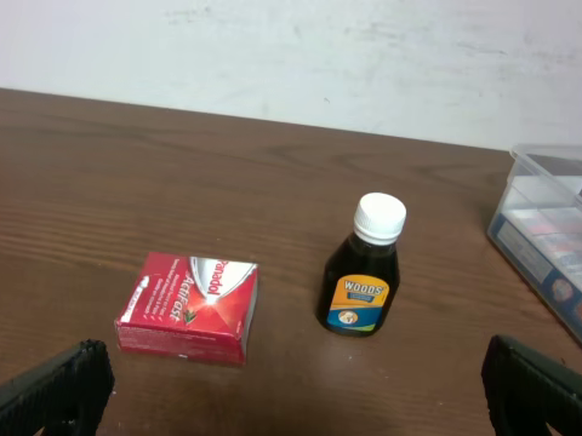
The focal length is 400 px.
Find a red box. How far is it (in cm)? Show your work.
Pixel: (186, 315)
Edge pixels: (130, 300), (251, 314)
Size in the image = sqrt((251 - 130)**2 + (314 - 300)**2) = 122 px
True size ~ 8.3 cm
Depth = focal length * true size / size in the image = 400 * 8.3 / 122 = 27.2 cm
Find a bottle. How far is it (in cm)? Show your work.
Pixel: (361, 279)
Edge pixels: (331, 257), (397, 270)
Size in the image = sqrt((397 - 331)**2 + (270 - 257)**2) = 67 px
True size ~ 4.6 cm
Depth = focal length * true size / size in the image = 400 * 4.6 / 67 = 27.5 cm
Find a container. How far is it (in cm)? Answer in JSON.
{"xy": [580, 230], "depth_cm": 32.4}
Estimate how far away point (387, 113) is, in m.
0.587
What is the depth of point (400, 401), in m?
0.262
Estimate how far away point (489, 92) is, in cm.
55.7
